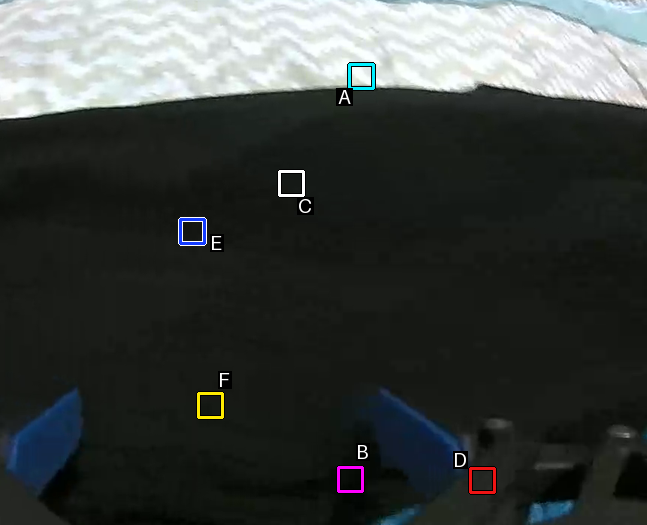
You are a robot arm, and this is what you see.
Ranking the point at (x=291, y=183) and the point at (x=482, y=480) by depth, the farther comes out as the point at (x=291, y=183).
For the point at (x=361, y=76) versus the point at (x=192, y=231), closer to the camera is the point at (x=192, y=231).
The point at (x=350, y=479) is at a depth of 163 mm.
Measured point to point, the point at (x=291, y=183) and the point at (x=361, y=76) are 140 mm apart.
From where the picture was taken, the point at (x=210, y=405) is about 173 mm away.
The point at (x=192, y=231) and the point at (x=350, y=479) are 112 mm apart.
